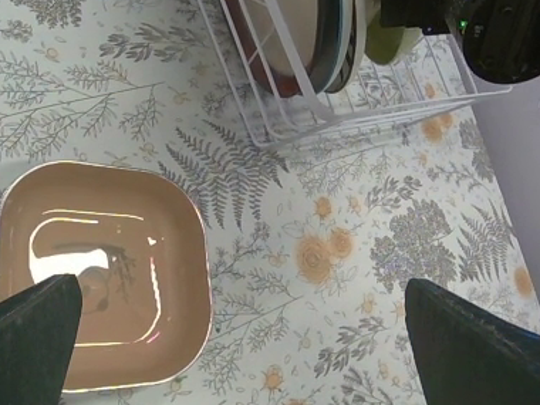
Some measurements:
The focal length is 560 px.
depth of point (337,41)	390 millimetres
closer: point (466,186) or point (191,175)	point (191,175)
range to point (171,212)	406 millimetres
point (327,20) or point (208,19) farther away	point (208,19)
camera range to point (245,33)	497 millimetres
